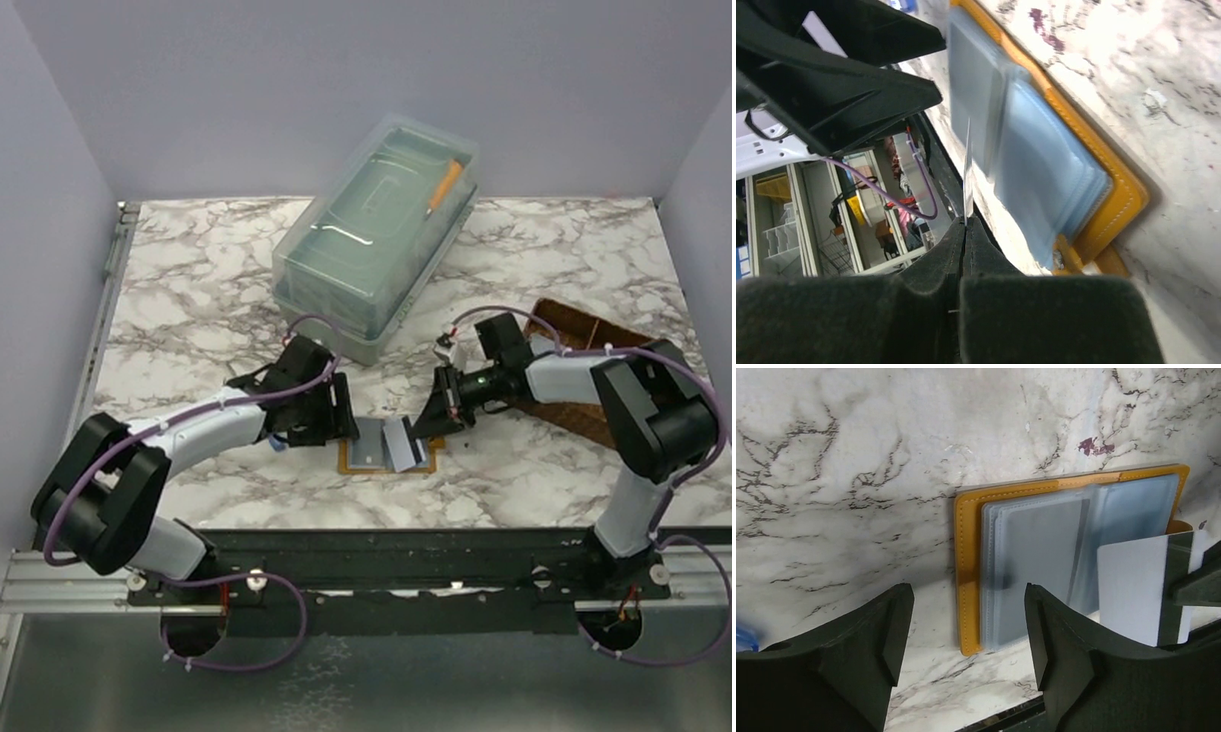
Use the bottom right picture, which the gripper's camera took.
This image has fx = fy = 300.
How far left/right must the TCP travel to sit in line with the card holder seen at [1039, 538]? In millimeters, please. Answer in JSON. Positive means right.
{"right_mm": 38}
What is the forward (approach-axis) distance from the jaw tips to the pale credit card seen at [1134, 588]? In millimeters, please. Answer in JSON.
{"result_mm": 14}
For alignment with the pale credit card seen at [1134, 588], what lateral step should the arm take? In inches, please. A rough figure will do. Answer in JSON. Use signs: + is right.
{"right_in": 4}
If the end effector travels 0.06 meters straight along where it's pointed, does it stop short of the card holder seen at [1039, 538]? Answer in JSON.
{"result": false}
